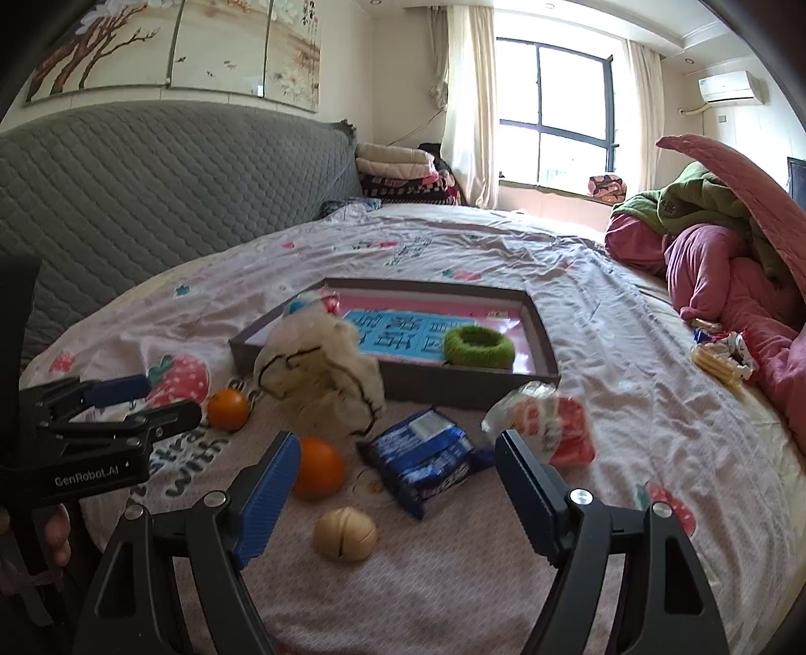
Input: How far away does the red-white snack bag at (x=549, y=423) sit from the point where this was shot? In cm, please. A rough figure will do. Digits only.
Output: 16
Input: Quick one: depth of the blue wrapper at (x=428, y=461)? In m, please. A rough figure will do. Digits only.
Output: 0.17
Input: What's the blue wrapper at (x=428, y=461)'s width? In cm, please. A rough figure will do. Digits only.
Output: 6
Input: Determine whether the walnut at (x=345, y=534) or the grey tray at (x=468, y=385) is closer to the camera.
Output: walnut
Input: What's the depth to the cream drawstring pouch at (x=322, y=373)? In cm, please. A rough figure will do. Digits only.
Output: 22
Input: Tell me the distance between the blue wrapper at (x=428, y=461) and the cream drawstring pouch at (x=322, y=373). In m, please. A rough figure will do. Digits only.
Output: 0.10
